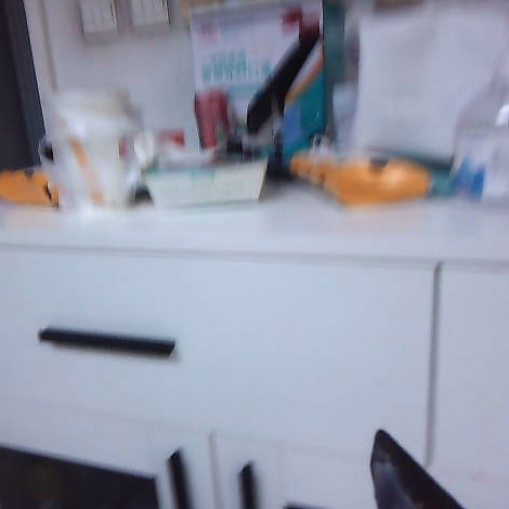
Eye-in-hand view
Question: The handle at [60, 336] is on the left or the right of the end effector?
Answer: That's left.

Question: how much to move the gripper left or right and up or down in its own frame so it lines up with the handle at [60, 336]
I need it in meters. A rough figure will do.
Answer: Move the gripper 0.16 m left and 0.25 m down.

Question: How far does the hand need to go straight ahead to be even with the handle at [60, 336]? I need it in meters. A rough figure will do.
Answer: The handle at [60, 336] is 0.31 m ahead.

